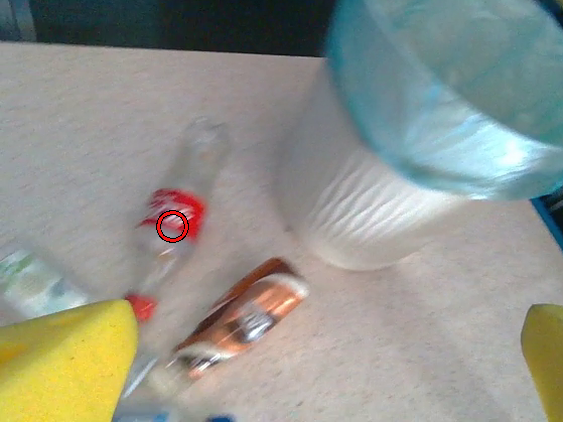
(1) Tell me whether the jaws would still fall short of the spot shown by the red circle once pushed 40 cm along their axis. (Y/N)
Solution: N
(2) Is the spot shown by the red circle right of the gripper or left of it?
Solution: left
